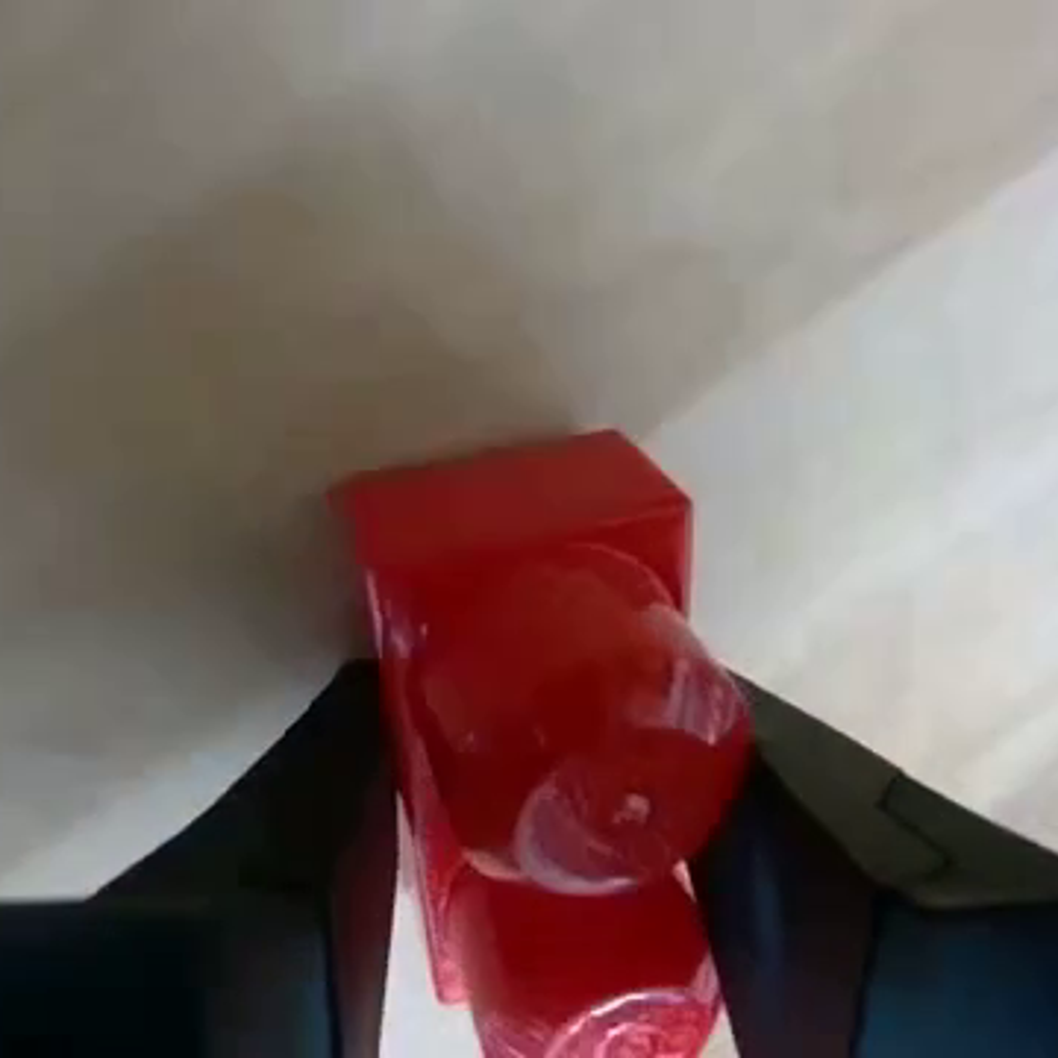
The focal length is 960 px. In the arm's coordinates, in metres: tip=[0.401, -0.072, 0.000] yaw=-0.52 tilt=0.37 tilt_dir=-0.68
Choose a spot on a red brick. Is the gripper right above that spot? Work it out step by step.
Red brick: pixel (542, 692)
Where the gripper would land: (503, 671)
Error right in the image ≈ -0.014 m (as if seen from straight overhead; perspective puts the point's pixel right of the landing spot)
Error up in the image ≈ 0.022 m (as if seen from straight overhead; perspective puts the point's pixel below the landing spot)
Image right, in the arm's axes = (cos(yaw), sin(yaw)) = (cos(-0.52), sin(-0.52)) = (0.868, -0.497)
Image up, in the arm's axes = (-sin(yaw), cos(yaw)) = (0.497, 0.868)
Move = error right × image right + error up × image up = -0.014 × (0.868, -0.497) + 0.022 × (0.497, 0.868) = (-0.001, 0.026) m
New position = tip + move = (0.401, -0.072) + (-0.001, 0.026) = (0.400, -0.046) m
Length of the move = √((-0.001)² + 0.026²) = 0.026 m
Lined up (within 0.02 m)? 0.026 ≥ 0.02, so no
